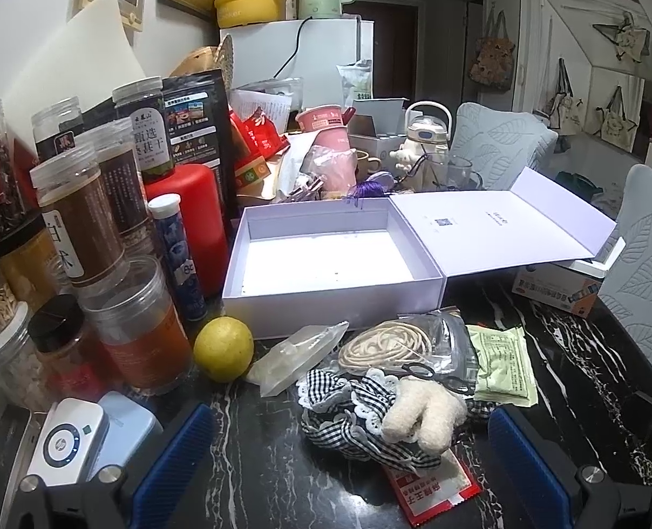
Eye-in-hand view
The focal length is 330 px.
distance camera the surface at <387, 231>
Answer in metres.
0.520m from the camera.
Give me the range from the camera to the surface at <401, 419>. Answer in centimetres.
I'd say 16.9cm.
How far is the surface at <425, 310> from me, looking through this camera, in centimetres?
33.9cm.
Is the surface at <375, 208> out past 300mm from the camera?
yes
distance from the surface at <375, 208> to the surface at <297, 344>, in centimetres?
It's about 30.4cm.
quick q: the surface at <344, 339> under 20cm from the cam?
no
